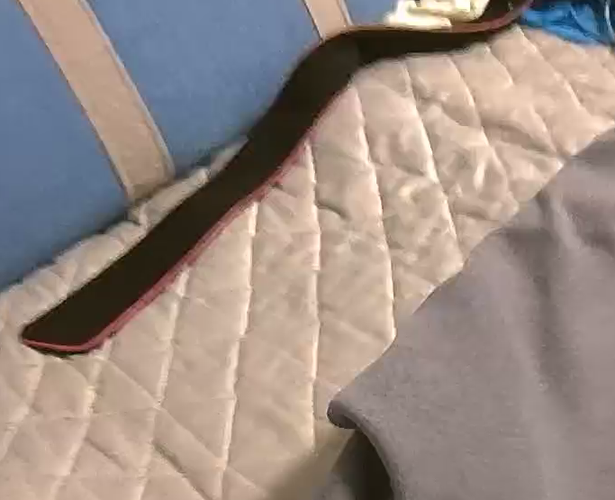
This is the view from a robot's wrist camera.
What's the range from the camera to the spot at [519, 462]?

24.5 centimeters

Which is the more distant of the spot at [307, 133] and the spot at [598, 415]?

The spot at [307, 133]

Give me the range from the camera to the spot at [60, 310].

40.6 centimeters

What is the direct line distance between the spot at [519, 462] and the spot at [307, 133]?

32.3 centimeters

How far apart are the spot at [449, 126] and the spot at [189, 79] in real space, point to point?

19.9 centimeters

